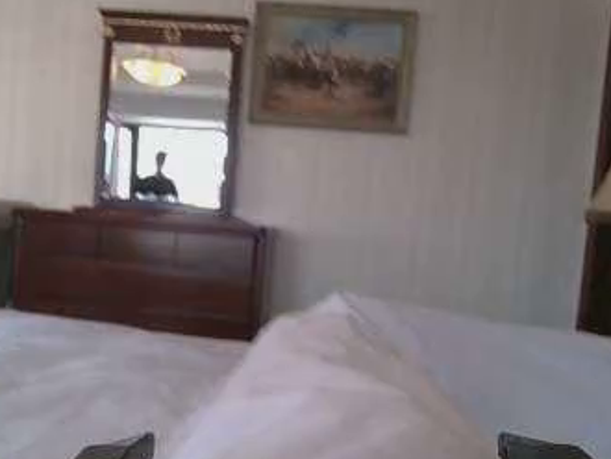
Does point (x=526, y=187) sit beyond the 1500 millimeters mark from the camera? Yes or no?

yes

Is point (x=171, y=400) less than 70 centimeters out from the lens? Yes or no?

no

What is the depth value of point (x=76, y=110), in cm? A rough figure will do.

372 centimeters

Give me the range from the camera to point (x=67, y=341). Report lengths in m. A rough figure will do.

1.46 meters

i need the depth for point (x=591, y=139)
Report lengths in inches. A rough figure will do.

142 inches

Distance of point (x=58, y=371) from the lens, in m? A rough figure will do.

1.22 meters

